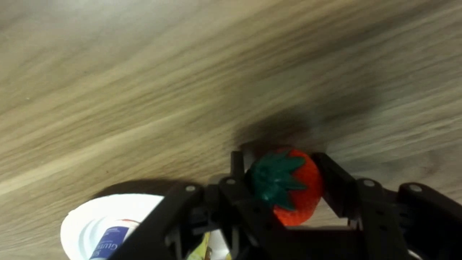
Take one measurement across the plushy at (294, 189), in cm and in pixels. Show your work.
Actual size ≈ 3.9 cm
Edge pixels: (262, 156), (314, 209)
Size in the image = √((314 − 262)² + (209 − 156)²) = 74 px
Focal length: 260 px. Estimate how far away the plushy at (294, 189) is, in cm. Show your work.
Distance = focal length × actual size / size in the image = 260 × 3.9 / 74 = 13.7 cm
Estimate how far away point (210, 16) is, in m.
0.127
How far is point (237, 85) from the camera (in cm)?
14.7
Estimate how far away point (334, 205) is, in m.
0.140
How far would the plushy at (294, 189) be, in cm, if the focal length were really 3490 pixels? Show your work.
Distance = focal length × actual size / size in the image = 3490 × 3.9 / 74 = 183.9 cm
